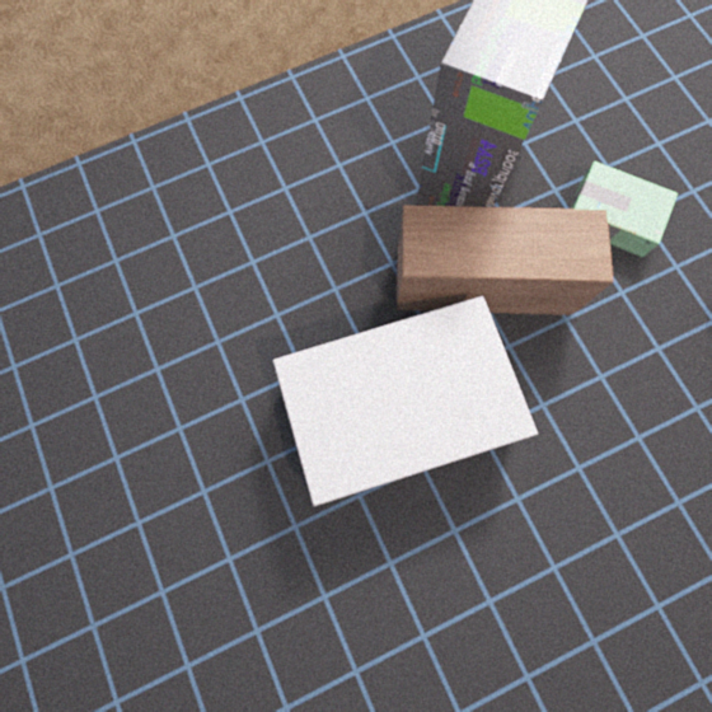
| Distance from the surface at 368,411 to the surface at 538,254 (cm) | 15 |
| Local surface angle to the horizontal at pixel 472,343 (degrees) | 0 |
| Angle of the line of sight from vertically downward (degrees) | 14 |
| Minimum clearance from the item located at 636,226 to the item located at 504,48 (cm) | 6 |
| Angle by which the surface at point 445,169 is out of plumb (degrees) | 0 |
